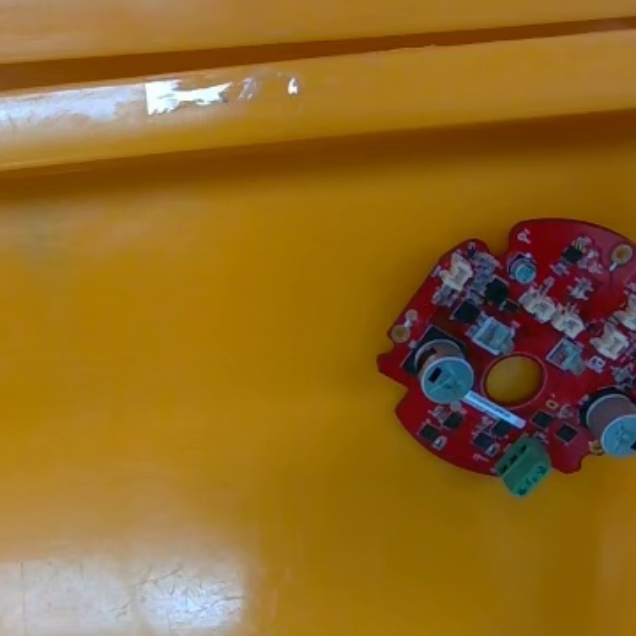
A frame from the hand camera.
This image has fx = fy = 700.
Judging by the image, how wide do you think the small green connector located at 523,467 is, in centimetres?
Approx. 1.8 centimetres

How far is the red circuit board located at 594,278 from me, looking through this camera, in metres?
Approx. 0.210 metres

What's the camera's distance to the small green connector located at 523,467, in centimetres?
Approx. 24.0 centimetres

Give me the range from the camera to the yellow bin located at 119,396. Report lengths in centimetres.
Approx. 23.3 centimetres

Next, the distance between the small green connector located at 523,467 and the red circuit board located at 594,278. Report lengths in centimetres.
Approx. 6.8 centimetres

